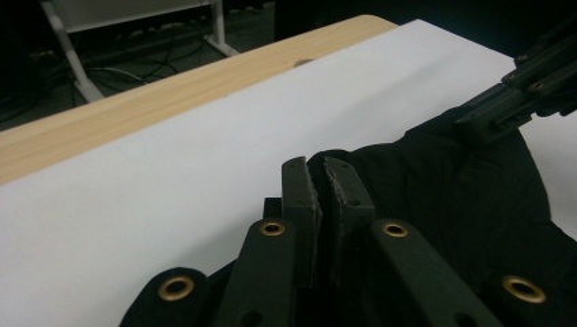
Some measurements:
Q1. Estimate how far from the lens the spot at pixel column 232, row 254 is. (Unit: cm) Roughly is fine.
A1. about 19 cm

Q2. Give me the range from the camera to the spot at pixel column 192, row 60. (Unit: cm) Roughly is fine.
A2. about 162 cm

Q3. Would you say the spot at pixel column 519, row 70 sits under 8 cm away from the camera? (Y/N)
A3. N

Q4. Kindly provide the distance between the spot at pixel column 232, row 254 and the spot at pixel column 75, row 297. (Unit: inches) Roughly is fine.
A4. about 4 in

